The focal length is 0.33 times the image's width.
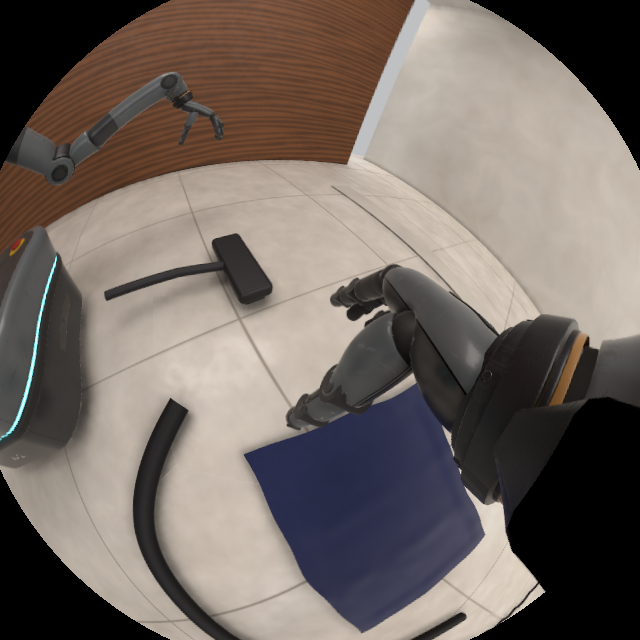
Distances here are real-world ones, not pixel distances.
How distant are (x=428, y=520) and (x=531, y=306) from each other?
1722 mm

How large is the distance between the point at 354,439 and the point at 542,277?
1902mm

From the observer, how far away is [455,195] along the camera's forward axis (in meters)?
1.36

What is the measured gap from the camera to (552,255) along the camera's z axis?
861mm

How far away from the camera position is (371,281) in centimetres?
14.3

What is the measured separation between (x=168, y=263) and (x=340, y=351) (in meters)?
0.49

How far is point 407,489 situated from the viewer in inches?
11.41

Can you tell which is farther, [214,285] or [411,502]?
[214,285]

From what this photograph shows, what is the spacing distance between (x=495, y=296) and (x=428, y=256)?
0.50 meters

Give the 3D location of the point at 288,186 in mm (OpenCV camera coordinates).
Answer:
(-149, -630, 861)

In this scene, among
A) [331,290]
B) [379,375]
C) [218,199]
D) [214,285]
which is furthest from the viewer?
[218,199]

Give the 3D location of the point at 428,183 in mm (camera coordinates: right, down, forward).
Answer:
(1002, -1260, 1506)

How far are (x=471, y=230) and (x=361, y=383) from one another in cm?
199.4

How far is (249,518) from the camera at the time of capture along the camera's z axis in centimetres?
21.7

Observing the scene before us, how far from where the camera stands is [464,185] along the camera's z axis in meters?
1.25

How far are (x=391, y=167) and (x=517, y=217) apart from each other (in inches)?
51.72

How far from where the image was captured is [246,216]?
2.082ft

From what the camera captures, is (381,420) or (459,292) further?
(459,292)

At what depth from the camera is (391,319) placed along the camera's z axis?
0.285 feet

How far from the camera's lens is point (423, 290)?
3.38 inches

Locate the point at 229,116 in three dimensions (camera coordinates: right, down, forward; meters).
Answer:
(-0.489, -1.099, 0.696)

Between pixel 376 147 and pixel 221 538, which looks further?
pixel 376 147

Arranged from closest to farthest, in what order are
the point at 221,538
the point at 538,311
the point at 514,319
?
the point at 221,538 → the point at 514,319 → the point at 538,311
